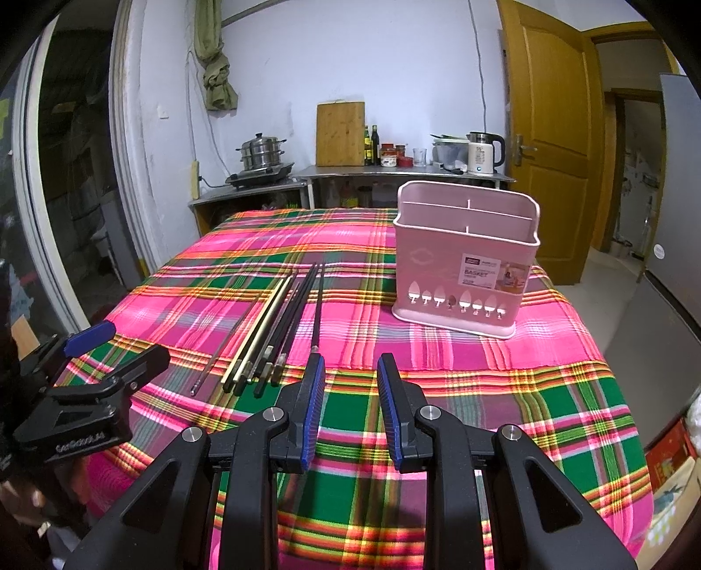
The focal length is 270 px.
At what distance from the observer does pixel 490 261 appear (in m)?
0.23

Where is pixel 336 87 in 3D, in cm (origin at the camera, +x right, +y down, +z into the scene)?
(-7.6, -132.0, 134.8)

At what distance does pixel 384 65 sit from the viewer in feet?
4.06

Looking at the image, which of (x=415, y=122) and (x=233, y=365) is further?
(x=415, y=122)

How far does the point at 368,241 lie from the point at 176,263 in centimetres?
40.8

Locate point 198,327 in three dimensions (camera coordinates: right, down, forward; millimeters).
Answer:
(-194, 43, 311)

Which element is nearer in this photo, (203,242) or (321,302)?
(321,302)

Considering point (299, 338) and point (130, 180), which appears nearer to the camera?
point (299, 338)

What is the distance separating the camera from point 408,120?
56.11 inches

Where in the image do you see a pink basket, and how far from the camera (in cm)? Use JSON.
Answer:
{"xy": [465, 267], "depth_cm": 24.1}

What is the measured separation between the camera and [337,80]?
4.336 feet

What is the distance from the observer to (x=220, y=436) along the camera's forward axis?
0.07 m

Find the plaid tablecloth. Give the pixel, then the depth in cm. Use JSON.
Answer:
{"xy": [482, 386], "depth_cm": 20.9}

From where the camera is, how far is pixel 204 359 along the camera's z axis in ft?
0.86

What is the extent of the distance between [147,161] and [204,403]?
1381mm

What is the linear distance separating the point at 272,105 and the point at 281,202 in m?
0.76

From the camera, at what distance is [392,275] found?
388mm

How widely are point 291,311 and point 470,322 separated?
20.7 centimetres

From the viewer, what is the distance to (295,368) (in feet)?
0.82
